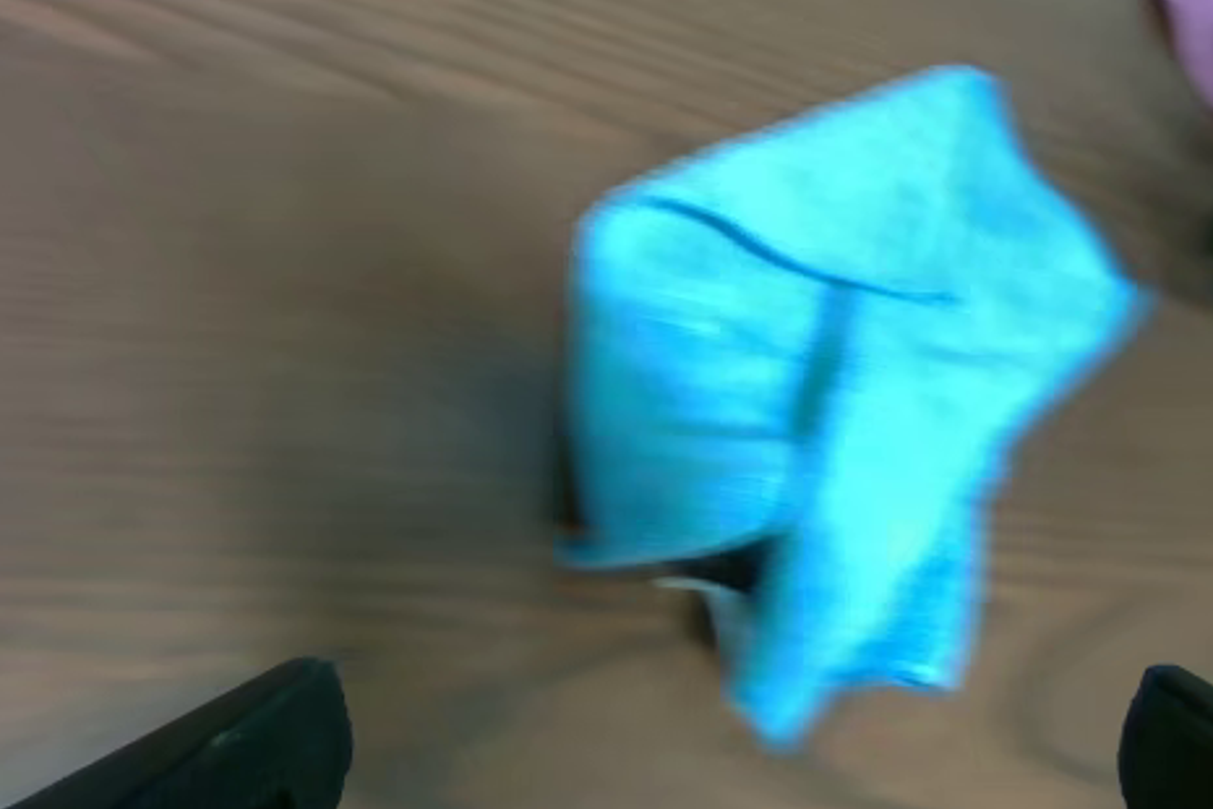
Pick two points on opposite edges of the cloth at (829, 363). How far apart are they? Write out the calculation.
True size ~ 20.9 cm
Opposite edges: (749, 140), (946, 687)
Size in the image = sqrt((946 - 749)**2 + (687 - 140)**2) = 581 px
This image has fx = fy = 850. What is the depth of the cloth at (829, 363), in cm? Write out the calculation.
Distance from the camera = focal length * true size / size in the image = 850 * 20.9 / 581 = 30.6 cm
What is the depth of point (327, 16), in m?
0.287
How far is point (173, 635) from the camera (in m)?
0.208
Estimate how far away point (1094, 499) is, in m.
0.359
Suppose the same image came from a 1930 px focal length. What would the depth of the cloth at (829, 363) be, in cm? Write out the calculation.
Distance from the camera = focal length * true size / size in the image = 1930 * 20.9 / 581 = 69.4 cm
